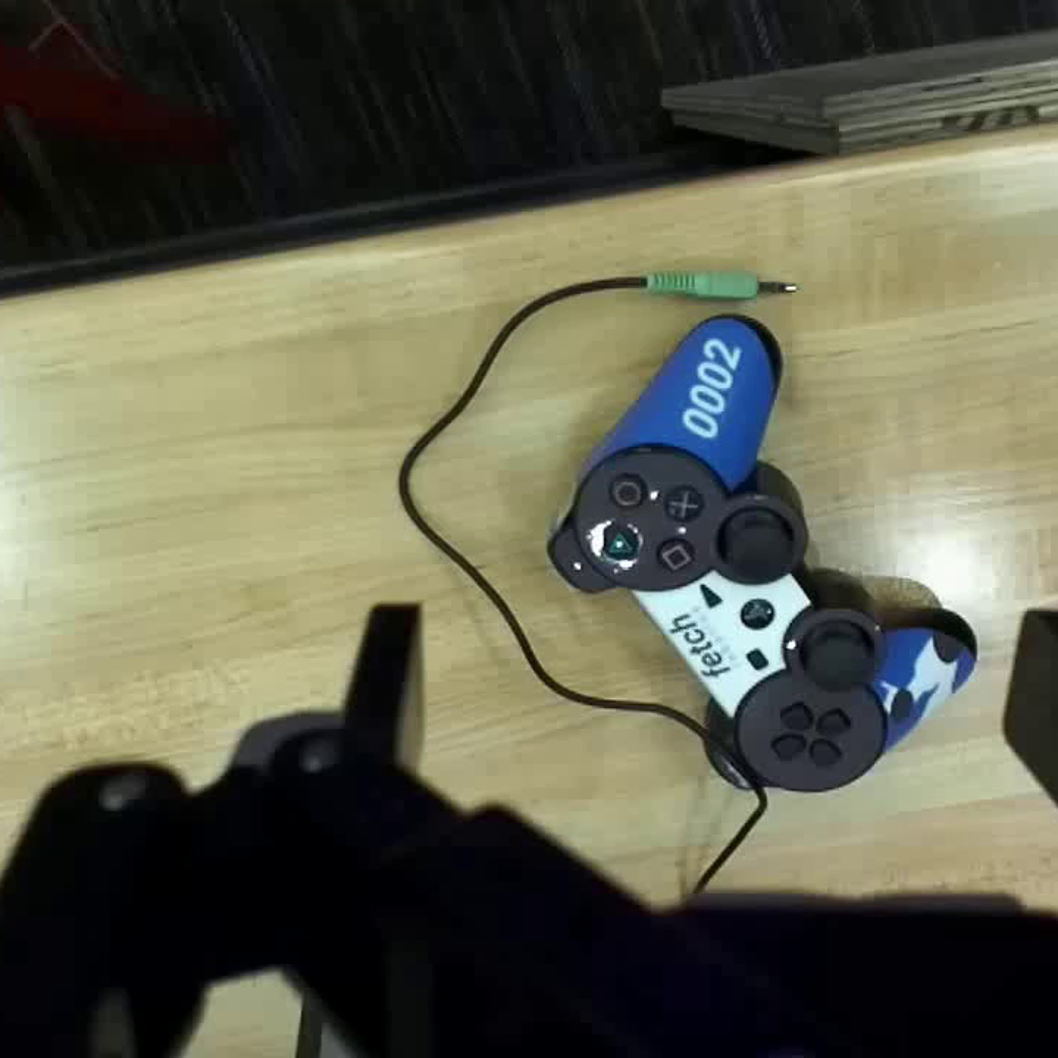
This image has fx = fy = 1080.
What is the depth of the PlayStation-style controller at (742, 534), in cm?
35.4
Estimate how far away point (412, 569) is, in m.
0.372
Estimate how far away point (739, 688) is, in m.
0.344
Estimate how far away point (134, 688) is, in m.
0.384
